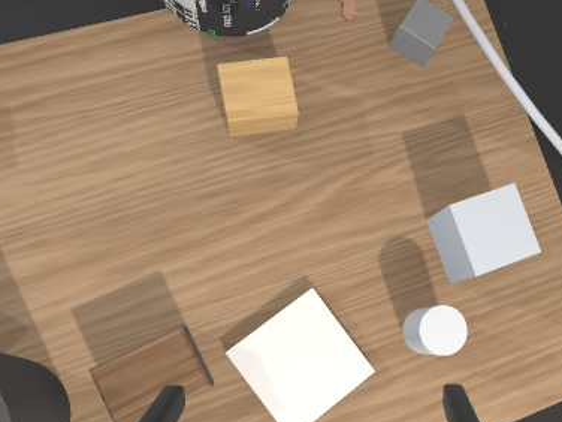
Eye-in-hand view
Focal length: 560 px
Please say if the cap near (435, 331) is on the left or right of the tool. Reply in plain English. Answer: The cap near (435, 331) is positioned to the gripper's right.
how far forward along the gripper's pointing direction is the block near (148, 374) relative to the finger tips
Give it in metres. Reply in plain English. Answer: The approach depth from the fingertips to the block near (148, 374) is about 0.088 m.
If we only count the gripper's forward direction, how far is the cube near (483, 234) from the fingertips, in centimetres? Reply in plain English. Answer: The forward offset of the cube near (483, 234) from the gripper's fingertips along the tool axis is 12.7 cm.
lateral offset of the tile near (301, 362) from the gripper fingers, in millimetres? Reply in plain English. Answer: Measured sideways from the fingers, the position of the tile near (301, 362) is 15 mm left.
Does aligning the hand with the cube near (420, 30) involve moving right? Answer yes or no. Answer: yes
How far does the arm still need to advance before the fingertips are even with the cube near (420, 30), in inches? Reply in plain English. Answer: Ignoring sideways offset, the cube near (420, 30) is ahead of the fingertips along the gripper's axis by 7.0 in.
